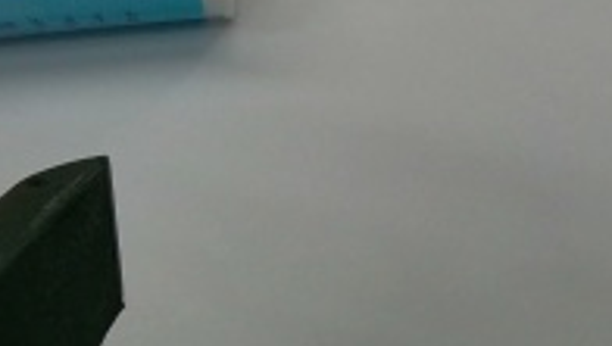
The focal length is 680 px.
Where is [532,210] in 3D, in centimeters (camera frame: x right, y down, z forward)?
(5.8, 0.9, 17.1)

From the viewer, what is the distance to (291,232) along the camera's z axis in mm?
169

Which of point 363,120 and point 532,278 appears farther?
point 363,120

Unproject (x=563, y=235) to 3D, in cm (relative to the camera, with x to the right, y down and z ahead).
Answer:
(6.4, 1.5, 16.7)

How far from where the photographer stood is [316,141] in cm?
18.7

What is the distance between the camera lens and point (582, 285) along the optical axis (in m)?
0.158

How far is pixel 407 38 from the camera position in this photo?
0.212 metres

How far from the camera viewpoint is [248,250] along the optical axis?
16.6 centimetres

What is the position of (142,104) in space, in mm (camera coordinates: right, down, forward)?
(-47, -20, 198)

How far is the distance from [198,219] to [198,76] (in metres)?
0.052

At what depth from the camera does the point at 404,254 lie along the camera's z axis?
16.4 centimetres

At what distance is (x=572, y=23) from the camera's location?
216 mm

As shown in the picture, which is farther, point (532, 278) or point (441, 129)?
point (441, 129)

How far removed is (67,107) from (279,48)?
0.065m

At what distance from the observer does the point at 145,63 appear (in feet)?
0.683

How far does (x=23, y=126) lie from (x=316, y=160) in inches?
3.28

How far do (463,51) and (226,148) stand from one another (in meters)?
0.080

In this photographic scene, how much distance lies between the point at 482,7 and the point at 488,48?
20mm

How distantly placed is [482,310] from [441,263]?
15 millimetres

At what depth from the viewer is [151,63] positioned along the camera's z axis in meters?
0.208
